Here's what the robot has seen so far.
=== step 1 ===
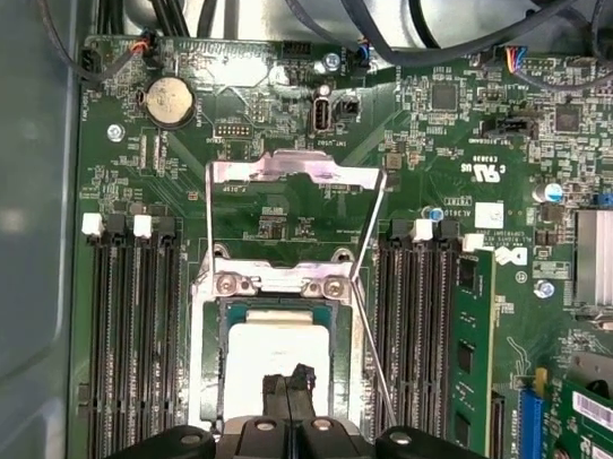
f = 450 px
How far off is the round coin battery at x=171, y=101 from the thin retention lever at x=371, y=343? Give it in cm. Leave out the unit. 13.8
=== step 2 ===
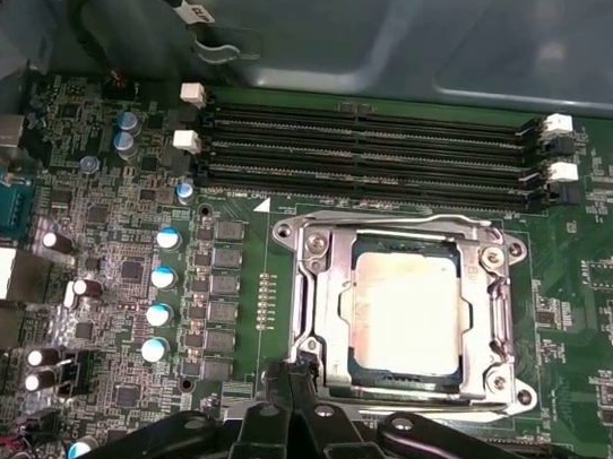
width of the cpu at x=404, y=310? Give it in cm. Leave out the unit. 4.4
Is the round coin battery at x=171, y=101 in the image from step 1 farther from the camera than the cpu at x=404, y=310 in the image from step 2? yes
